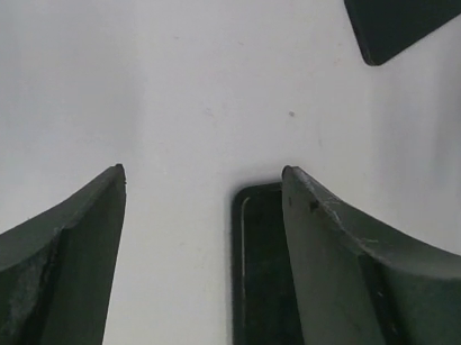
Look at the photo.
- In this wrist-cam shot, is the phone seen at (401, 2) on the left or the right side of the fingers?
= right
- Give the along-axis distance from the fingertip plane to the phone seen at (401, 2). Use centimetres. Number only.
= 22.6
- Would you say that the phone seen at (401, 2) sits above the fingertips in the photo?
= yes
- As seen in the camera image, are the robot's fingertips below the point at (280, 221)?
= no
